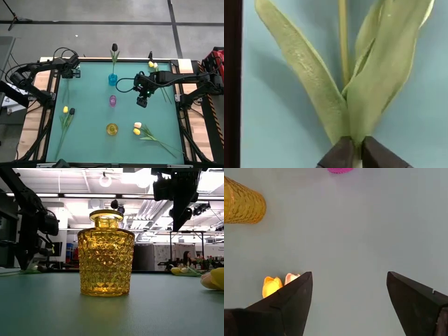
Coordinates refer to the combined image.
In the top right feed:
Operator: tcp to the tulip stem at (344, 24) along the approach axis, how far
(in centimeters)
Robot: 2 centimeters.
